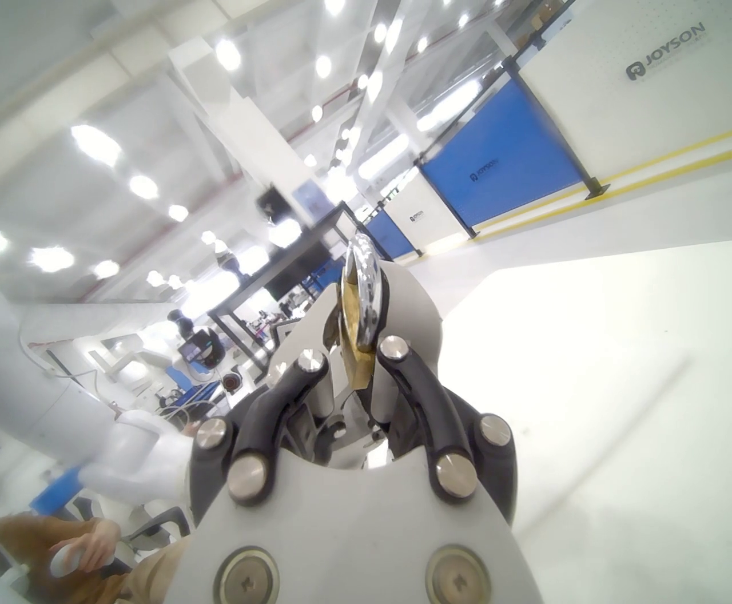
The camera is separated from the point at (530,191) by 2372 mm.
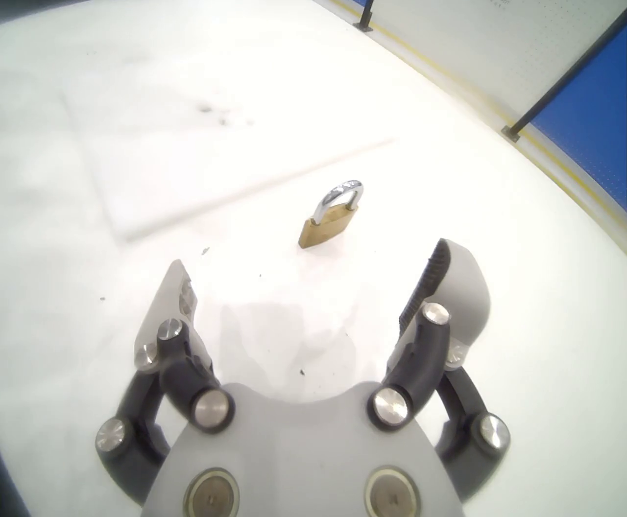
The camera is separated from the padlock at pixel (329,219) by 180 mm.
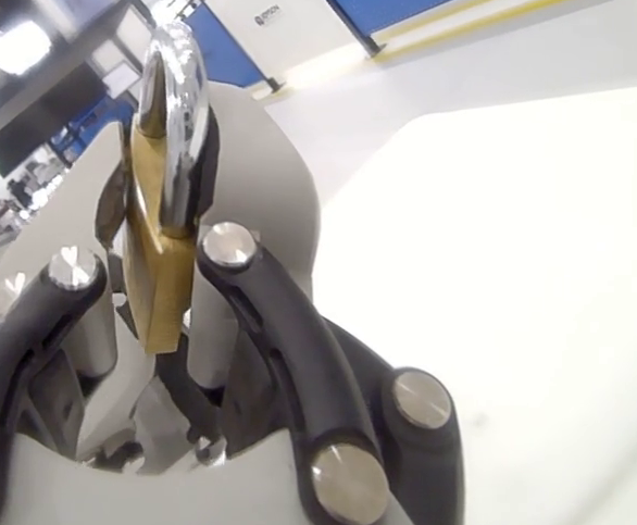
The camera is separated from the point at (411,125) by 728 mm.
